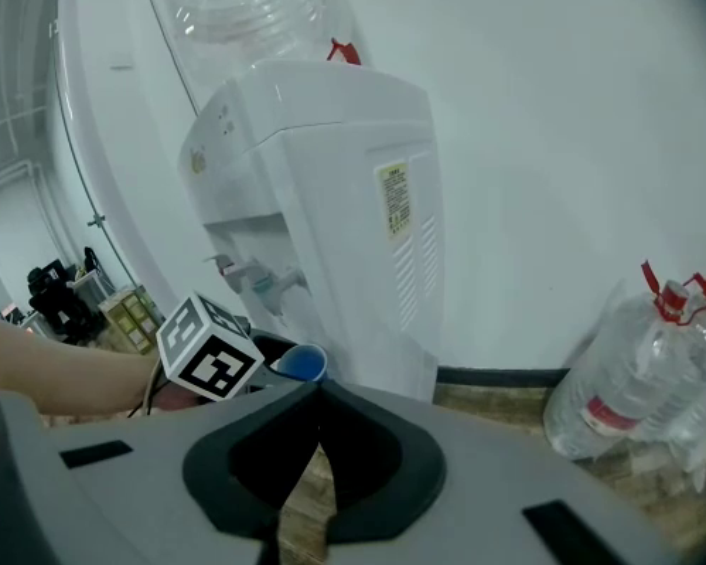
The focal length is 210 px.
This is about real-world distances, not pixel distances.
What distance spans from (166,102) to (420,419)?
3.079 feet

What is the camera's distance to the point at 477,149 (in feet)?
1.108

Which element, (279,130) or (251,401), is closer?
(251,401)

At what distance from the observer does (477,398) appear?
2.226 ft

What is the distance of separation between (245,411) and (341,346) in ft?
0.455

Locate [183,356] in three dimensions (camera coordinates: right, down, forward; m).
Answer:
(-0.127, 0.058, 0.128)

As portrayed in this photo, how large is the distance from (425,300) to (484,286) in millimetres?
233

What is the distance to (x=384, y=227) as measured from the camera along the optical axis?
20.5cm

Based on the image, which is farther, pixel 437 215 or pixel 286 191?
pixel 437 215

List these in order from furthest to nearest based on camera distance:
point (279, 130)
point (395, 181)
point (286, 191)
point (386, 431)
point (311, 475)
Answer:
1. point (311, 475)
2. point (395, 181)
3. point (286, 191)
4. point (279, 130)
5. point (386, 431)

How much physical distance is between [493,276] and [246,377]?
0.507 metres

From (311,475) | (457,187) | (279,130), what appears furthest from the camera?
(311,475)

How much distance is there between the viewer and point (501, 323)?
509 mm

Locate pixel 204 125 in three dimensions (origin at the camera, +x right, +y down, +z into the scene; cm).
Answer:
(-12.6, -14.0, 13.3)

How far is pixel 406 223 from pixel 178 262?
0.788m

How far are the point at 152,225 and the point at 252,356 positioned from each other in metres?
0.730

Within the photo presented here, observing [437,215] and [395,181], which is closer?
[395,181]

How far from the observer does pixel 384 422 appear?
69mm

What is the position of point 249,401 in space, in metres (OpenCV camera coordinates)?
(-0.043, 0.052, 0.079)

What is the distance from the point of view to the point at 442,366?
0.684 metres

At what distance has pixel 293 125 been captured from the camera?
0.353ft

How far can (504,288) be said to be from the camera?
456mm

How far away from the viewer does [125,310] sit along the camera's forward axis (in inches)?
41.40
